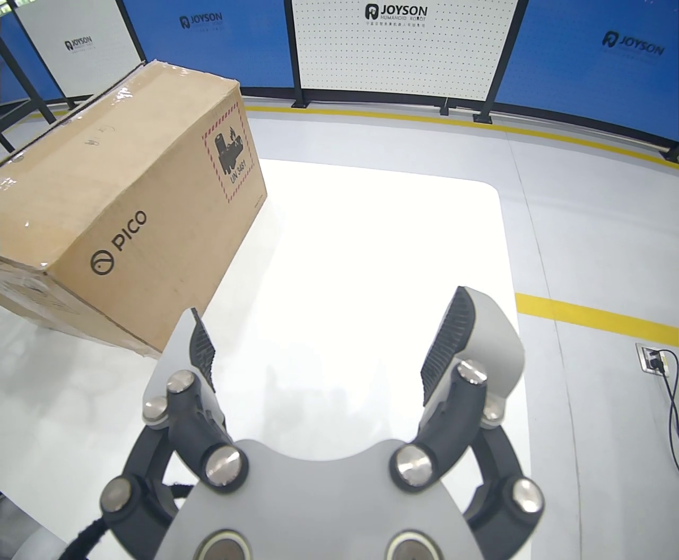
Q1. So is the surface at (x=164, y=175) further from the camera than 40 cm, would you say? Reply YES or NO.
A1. NO

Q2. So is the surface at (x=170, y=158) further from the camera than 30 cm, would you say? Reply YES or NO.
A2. NO

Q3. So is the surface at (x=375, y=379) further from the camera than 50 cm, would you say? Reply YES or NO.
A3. NO

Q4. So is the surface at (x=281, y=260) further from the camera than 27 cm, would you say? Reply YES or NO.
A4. YES

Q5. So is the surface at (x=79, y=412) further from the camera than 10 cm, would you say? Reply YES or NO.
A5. YES

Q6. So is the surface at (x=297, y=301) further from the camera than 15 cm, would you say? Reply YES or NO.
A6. YES

